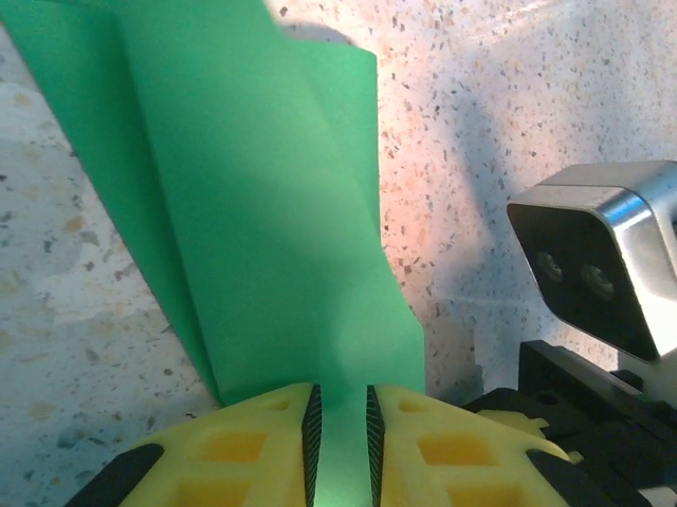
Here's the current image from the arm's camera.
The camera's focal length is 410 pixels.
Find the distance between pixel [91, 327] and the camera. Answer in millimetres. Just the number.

71

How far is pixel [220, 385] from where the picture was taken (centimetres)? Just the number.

8.6

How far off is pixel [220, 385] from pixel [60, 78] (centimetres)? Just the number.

6.3

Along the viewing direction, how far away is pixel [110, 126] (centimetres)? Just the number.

7.1

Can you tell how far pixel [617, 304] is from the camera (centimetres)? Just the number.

9.5

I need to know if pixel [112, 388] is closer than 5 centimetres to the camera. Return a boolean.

false

